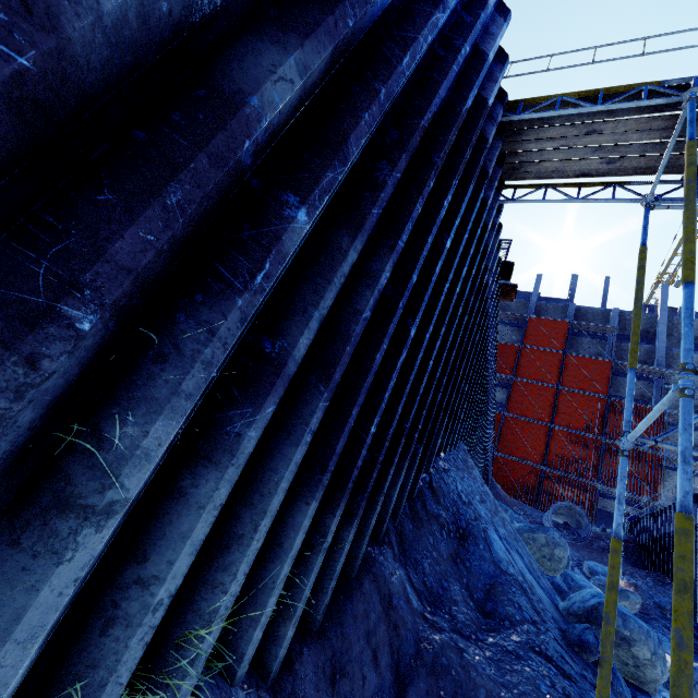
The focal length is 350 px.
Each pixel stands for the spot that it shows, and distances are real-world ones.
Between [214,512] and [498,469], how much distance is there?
3423 cm

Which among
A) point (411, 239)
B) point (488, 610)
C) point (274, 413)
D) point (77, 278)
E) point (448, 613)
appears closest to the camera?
point (77, 278)

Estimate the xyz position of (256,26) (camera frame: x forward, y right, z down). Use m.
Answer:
(1.49, -0.39, -1.38)

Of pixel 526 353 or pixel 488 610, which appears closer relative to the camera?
pixel 488 610

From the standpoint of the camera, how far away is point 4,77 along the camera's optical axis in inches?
31.9

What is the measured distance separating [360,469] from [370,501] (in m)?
0.57

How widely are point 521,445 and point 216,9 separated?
3582 centimetres

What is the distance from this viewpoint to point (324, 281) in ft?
7.01

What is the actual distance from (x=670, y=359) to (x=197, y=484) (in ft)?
154

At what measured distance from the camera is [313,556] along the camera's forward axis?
8.93ft

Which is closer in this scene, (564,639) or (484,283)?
(564,639)

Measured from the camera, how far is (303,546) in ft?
8.88

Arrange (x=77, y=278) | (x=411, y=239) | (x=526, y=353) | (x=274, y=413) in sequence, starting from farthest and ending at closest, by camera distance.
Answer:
(x=526, y=353) → (x=411, y=239) → (x=274, y=413) → (x=77, y=278)

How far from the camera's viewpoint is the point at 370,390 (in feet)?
10.7

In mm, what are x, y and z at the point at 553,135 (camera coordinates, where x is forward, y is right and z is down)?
(5668, 3321, -3463)

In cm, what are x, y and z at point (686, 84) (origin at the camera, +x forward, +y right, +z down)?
(455, 441, -345)

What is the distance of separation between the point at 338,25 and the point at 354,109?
1.30ft

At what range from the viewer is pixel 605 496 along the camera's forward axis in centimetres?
2956

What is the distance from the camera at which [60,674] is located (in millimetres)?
1294

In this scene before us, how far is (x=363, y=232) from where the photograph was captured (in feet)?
7.80

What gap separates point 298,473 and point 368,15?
2.92 metres

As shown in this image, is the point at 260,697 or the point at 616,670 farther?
the point at 616,670

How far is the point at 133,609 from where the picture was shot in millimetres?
1422
